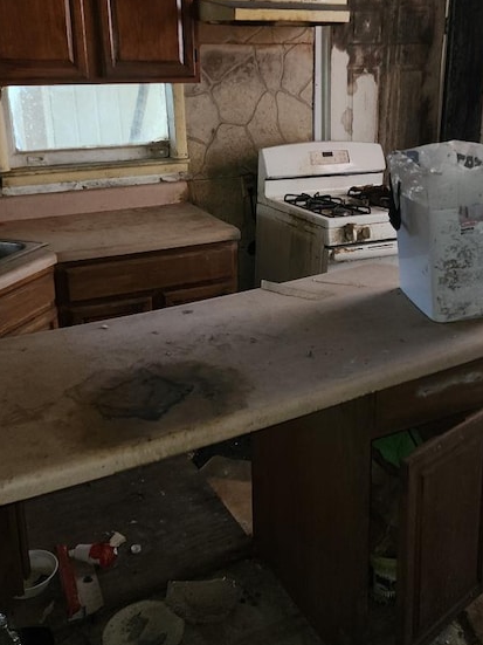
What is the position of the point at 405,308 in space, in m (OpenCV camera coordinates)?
(0.45, -0.04, 1.75)

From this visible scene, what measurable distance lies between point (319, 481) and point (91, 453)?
845 mm

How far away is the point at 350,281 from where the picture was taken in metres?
1.96

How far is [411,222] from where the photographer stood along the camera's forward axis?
1.62 m

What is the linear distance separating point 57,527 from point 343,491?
48.2 inches

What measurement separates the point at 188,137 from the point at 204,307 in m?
1.72

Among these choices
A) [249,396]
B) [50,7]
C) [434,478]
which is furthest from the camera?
[50,7]

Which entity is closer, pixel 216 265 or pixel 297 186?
pixel 216 265

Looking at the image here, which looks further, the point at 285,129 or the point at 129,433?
the point at 285,129

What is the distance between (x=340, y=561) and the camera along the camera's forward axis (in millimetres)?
1777

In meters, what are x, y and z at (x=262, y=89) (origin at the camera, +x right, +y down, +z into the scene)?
(0.11, -1.25, 3.32)

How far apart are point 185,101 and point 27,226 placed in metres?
1.00

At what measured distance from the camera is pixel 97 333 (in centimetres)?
165

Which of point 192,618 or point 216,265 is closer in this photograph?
point 192,618

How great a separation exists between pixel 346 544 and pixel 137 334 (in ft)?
2.56

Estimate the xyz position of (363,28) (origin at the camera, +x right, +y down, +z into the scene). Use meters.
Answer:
(0.69, -1.66, 3.44)

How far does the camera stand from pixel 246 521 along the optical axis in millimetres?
2442

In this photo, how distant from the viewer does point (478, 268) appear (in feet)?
5.24

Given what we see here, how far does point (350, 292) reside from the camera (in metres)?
1.87

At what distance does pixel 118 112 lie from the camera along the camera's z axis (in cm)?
318

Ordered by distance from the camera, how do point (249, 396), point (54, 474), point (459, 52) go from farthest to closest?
1. point (459, 52)
2. point (249, 396)
3. point (54, 474)

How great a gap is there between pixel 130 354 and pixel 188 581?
985 mm

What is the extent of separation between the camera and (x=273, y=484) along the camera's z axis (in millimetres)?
2074
